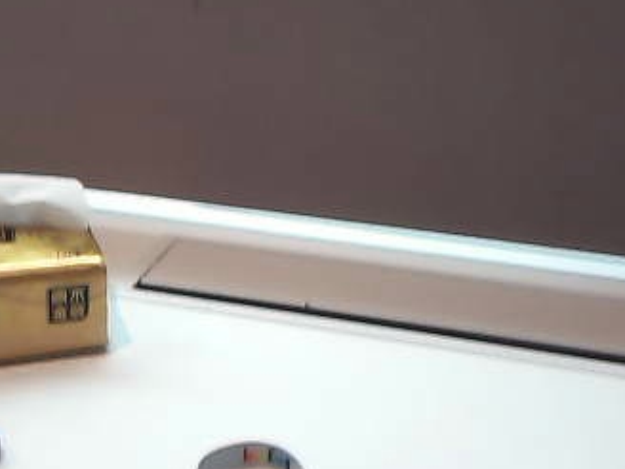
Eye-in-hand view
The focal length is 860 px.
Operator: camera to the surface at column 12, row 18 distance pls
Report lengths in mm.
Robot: 666 mm.
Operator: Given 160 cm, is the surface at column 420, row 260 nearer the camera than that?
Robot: Yep.
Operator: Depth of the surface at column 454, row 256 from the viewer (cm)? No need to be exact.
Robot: 69 cm.
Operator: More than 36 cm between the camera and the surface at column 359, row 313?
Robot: Yep.
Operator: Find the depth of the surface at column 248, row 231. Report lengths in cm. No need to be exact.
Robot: 71 cm.
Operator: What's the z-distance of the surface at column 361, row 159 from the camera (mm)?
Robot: 659 mm.
